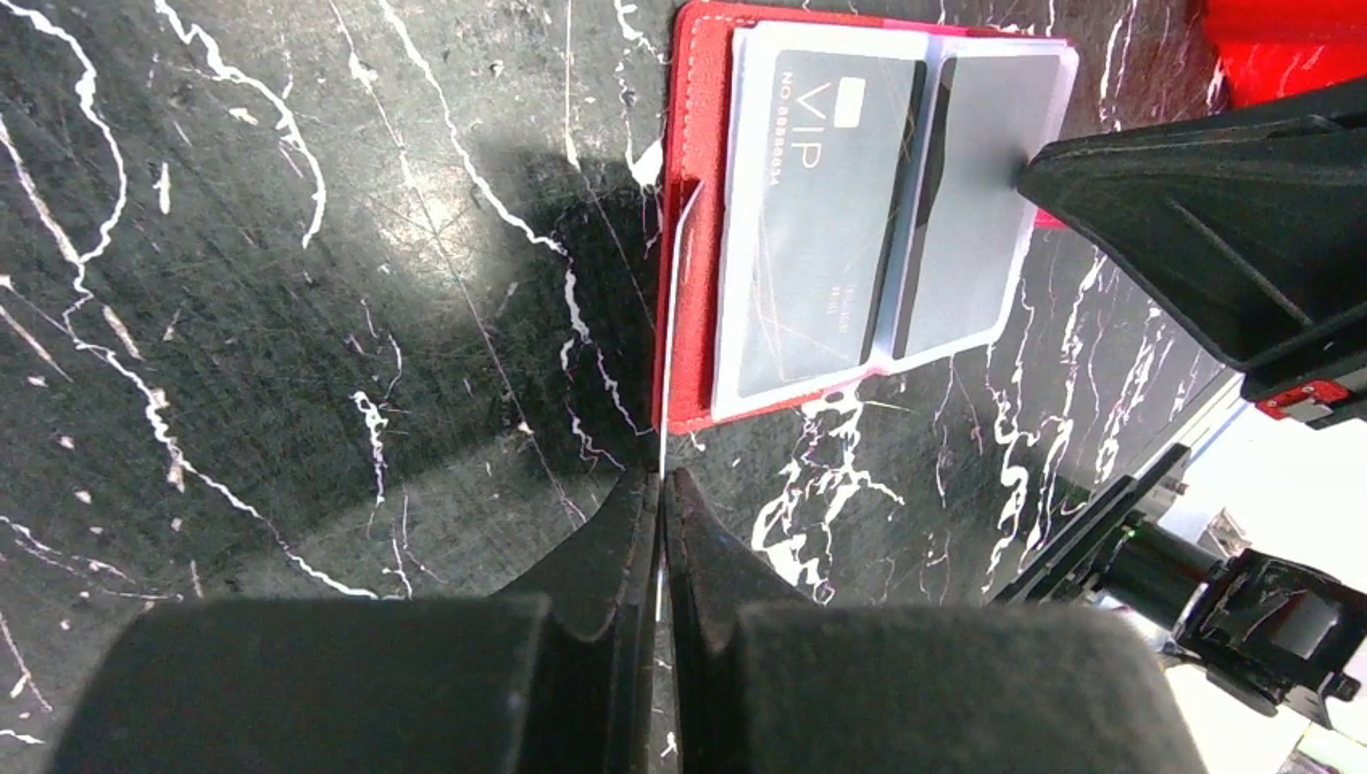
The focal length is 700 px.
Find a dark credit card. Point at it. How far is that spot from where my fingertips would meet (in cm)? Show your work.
Where the fingertips would meet: pixel (659, 477), depth ≈ 14.9 cm
Dark credit card: pixel (847, 97), depth ≈ 16.5 cm
Forward = object depth − fingertip depth = 16.5 − 14.9 = 1.6 cm
Right of the fingertips ≈ 4.4 cm
Down from the fingertips ≈ -8.8 cm
Distance = √(forward² + right² + down²) = √(1.6² + 4.4² + (-8.8)²) = 10.0 cm
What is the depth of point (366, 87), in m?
0.116
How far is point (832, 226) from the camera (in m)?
0.181
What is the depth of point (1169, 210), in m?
0.185
